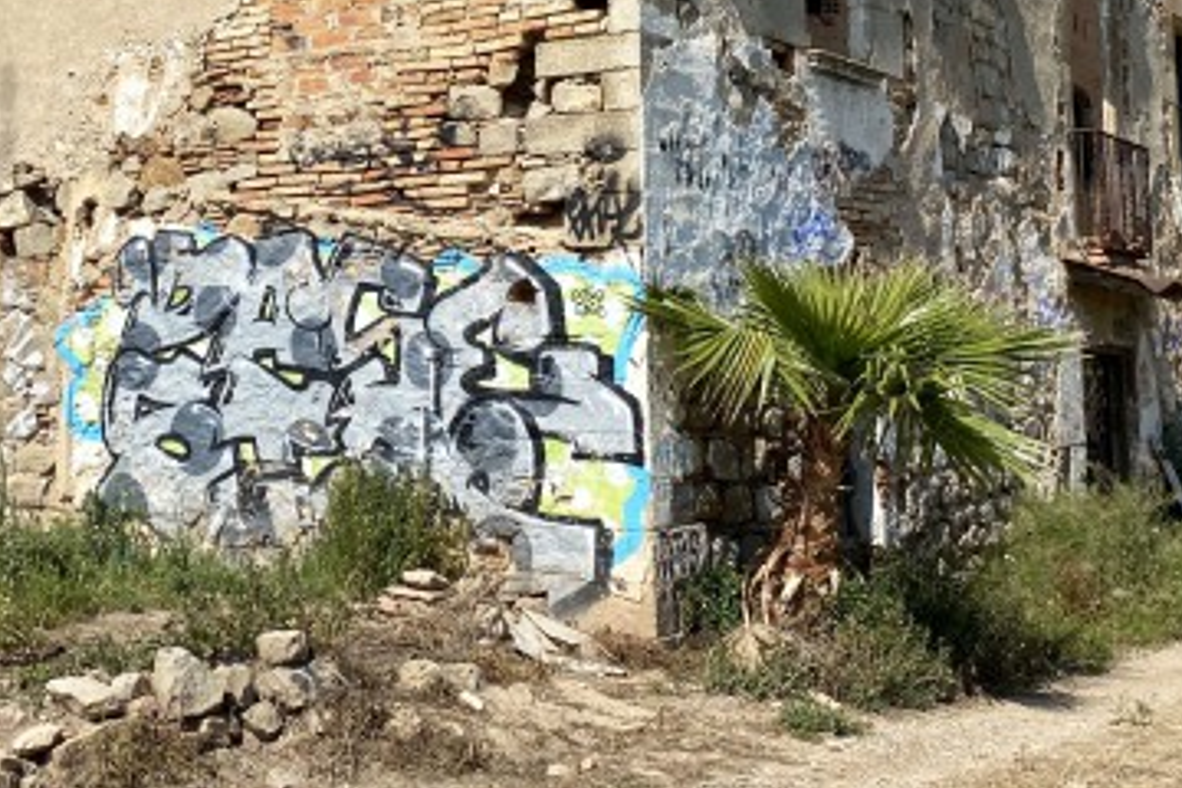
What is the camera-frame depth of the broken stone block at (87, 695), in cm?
720.1
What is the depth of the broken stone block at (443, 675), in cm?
808.6
